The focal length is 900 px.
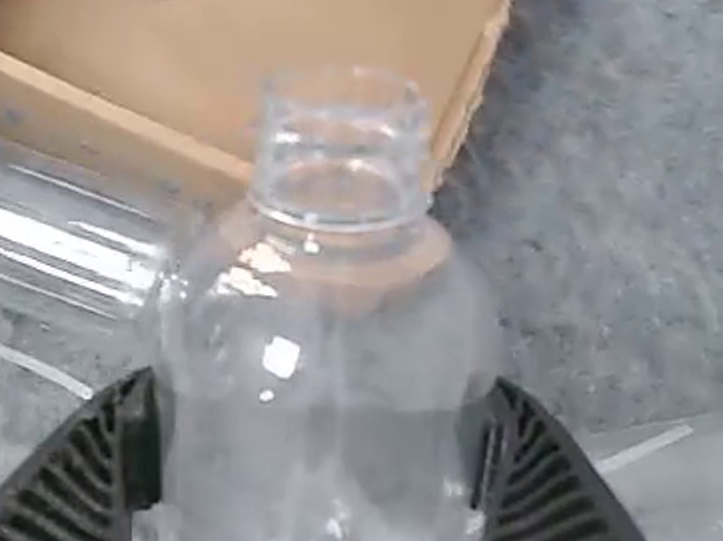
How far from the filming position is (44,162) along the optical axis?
24.8cm

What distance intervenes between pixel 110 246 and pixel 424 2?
0.13 metres

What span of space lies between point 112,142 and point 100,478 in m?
0.13

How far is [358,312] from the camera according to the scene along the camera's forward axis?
12.1 centimetres

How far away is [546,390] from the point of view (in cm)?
25.6

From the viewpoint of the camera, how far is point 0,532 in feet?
0.31

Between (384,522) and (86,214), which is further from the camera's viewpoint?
(86,214)

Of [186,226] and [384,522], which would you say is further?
[186,226]

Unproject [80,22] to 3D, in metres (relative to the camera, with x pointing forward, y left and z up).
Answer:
(0.275, 0.087, 0.077)

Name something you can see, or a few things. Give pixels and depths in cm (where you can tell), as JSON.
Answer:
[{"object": "clear uncapped bottle", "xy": [336, 278]}, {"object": "cardboard box", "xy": [2, 78], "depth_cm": 21.5}]

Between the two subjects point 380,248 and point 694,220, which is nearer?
point 380,248

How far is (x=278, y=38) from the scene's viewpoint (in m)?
0.28

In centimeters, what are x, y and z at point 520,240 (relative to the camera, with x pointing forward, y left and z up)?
(26.9, -4.7, 0.9)

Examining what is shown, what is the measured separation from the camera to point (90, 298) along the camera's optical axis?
250 millimetres

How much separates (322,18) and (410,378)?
0.19 m

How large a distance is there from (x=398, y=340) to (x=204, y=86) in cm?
17.3

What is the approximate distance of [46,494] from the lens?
103 mm

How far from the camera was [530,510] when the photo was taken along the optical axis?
10.5 cm
